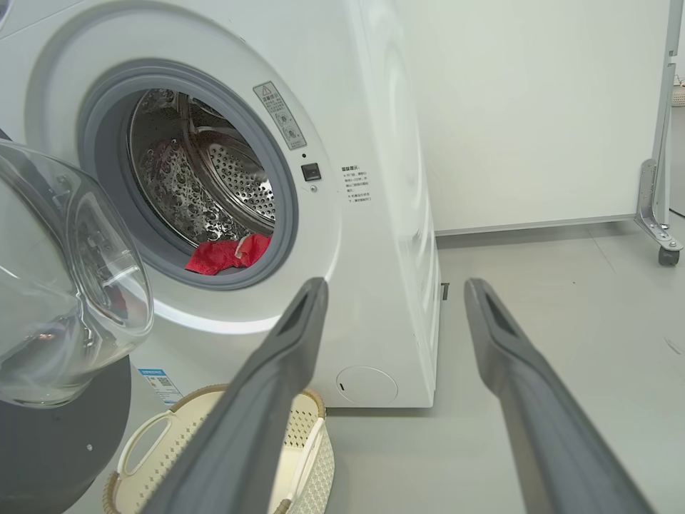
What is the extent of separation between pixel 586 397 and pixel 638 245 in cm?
49.8

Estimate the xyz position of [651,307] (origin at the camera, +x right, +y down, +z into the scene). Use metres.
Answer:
(0.568, 0.093, 0.579)

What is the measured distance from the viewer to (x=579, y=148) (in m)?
0.733

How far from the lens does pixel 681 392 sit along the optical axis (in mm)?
434

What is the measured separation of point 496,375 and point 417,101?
2.609 ft

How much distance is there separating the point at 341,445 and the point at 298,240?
32.2 centimetres

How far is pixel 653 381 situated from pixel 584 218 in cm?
47.5

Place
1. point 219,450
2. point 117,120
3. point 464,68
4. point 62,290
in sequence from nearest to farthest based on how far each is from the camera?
point 219,450 < point 62,290 < point 117,120 < point 464,68

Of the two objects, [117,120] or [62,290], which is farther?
[117,120]

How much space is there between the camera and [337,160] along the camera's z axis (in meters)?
0.361

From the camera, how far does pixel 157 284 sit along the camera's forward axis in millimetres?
535

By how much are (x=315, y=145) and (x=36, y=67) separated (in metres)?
0.311

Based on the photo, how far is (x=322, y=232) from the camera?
425mm

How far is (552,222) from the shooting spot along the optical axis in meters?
0.837

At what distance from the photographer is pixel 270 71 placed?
344mm

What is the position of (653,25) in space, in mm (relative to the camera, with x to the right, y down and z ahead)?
(592, -446, 584)

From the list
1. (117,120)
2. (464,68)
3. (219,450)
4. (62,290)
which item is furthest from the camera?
(464,68)

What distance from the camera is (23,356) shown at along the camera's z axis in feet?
0.939

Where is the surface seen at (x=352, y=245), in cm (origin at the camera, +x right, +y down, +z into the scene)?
(1.1, -1.3, 40.7)

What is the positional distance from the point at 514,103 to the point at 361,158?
1.829 ft

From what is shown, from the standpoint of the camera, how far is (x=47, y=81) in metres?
0.405

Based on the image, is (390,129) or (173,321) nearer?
(390,129)
